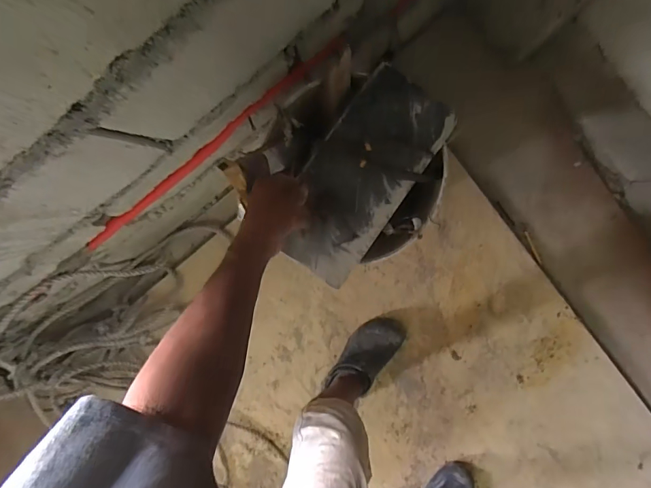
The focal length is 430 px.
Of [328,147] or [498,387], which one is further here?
[498,387]

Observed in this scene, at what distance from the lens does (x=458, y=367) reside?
1.062 m

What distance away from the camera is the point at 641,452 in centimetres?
104.6

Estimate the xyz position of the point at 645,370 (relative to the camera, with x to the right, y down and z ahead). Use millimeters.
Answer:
(838, 330, 1055)

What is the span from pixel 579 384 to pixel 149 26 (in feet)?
3.877

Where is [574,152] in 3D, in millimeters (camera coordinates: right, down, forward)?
(586, -215, 961)

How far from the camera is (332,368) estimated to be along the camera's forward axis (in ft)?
3.483

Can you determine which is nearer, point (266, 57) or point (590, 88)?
point (266, 57)

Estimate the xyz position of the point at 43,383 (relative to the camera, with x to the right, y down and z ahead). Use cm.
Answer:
(-60.9, 30.4, 97.4)

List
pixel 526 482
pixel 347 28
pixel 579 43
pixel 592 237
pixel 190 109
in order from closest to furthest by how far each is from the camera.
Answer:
pixel 190 109 → pixel 347 28 → pixel 579 43 → pixel 592 237 → pixel 526 482

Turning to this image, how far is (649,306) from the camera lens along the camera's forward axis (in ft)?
3.339

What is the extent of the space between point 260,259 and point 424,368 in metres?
0.734

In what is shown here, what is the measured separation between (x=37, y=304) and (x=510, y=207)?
107.1 cm

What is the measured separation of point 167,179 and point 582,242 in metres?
0.943

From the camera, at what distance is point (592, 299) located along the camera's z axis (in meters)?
1.029

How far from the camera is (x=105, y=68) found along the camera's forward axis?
40.6 centimetres

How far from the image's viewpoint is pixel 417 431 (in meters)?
1.108

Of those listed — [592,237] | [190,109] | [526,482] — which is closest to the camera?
[190,109]

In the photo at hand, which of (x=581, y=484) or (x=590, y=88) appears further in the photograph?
(x=581, y=484)

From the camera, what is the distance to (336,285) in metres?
0.687

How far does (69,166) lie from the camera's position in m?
0.507

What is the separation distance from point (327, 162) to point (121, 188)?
31.0cm

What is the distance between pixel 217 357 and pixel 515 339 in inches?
34.63
